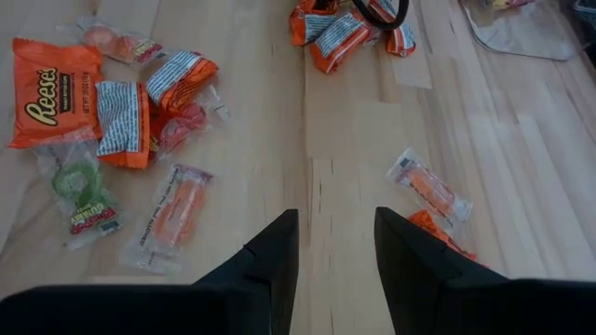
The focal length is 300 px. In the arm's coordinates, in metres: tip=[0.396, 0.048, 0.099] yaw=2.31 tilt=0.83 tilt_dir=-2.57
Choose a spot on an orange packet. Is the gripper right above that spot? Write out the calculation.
Orange packet: at (57, 70)
Spot straight below the gripper: (287, 265)
Offset right in the picture: about -0.171 m
Offset up in the picture: about 0.125 m
Picture right, in the arm's axes = (cos(yaw), sin(yaw)) = (cos(2.31), sin(2.31)) = (-0.674, 0.739)
Picture up, in the arm's axes = (-sin(yaw), cos(yaw)) = (-0.739, -0.674)
Move = offset right * picture right + offset up * picture up = -0.171 * (-0.674, 0.739) + 0.125 * (-0.739, -0.674) = (0.023, -0.211) m
Goal = tip + move = (0.396, 0.048) + (0.023, -0.211) = (0.419, -0.163) m
Length of the move = sqrt(0.023^2 + (-0.211)^2) = 0.212 m
Lined up (within 0.02 m)? 0.212 >= 0.02, so no
